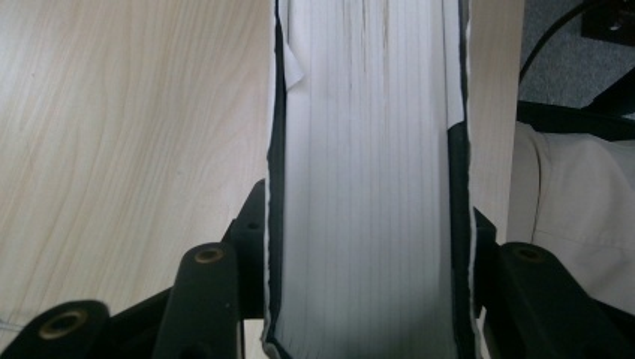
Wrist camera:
Pixel x=8, y=120 closer than 700 mm to the lens? yes
Find the distance between pixel x=610, y=178 and pixel x=8, y=120. [mm] ~567 mm
Nearer to camera: pixel x=599, y=80, or pixel x=300, y=247? pixel x=300, y=247
How far do you reckon pixel x=465, y=77 is from pixel x=300, y=247 (mm)? ~58 mm
Need depth of pixel x=408, y=286 from the camera. [mm] ~75 mm
Checking: how far is pixel x=599, y=80 from pixel x=408, y=286 (mm)? ~1446 mm
